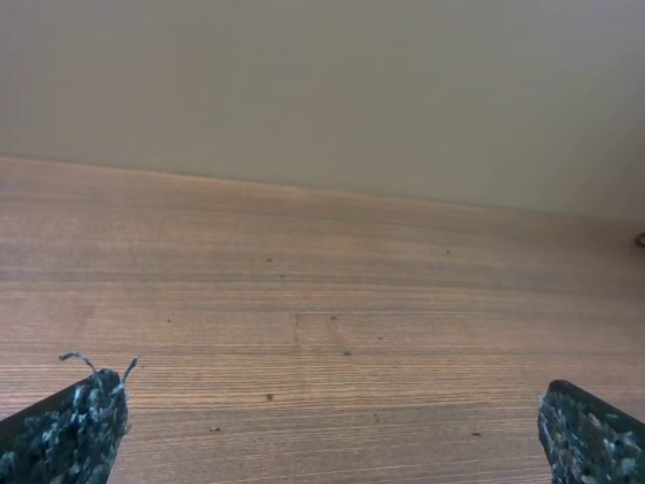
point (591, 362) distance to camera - 40.5cm
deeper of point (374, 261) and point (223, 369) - Point (374, 261)
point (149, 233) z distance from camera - 46.1cm
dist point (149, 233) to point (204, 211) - 7.6cm
